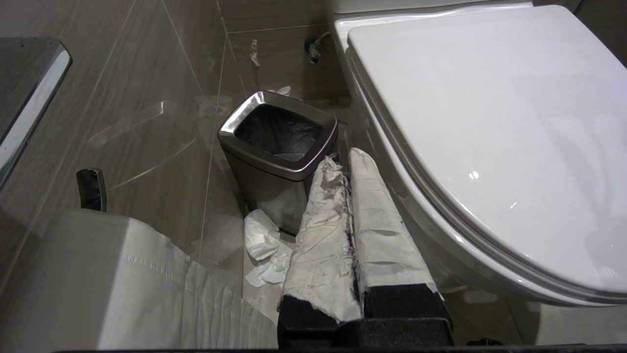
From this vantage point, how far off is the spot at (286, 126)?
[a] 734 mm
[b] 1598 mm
[a]
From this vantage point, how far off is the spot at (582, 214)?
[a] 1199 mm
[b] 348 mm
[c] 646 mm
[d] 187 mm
[b]
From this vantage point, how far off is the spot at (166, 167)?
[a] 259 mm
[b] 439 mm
[b]
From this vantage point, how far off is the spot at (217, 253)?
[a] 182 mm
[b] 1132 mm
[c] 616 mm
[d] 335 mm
[c]
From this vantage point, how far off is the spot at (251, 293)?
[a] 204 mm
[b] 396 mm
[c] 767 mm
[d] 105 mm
[c]
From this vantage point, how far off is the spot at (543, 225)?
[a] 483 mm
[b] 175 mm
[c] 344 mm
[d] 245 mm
[c]
